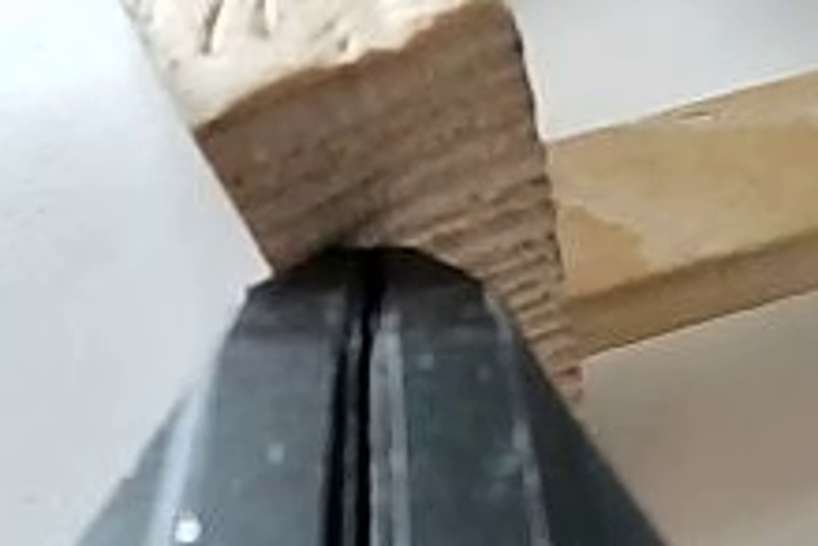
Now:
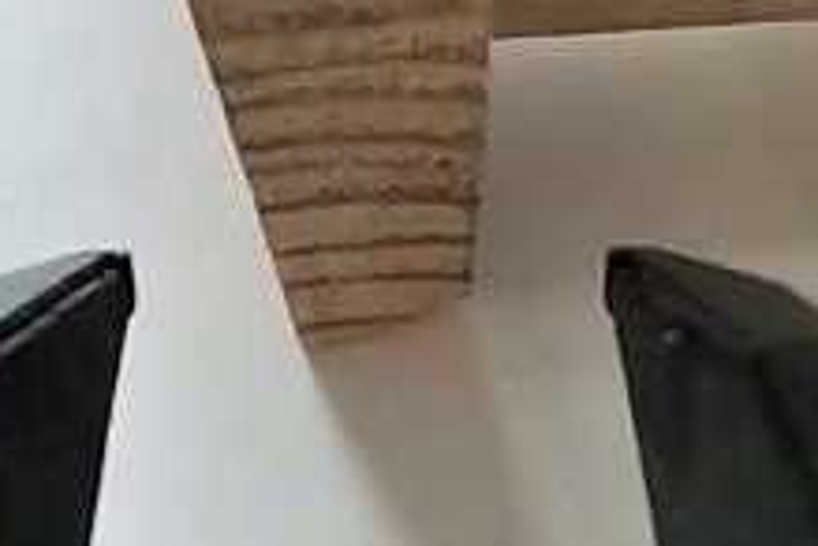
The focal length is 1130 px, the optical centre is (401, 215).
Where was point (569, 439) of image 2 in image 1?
out of view
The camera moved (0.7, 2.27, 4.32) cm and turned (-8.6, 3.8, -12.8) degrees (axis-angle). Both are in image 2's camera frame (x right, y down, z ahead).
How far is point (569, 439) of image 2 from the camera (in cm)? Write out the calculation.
In image 1: out of view, so can't triangulate
Depth: about 14.2 cm
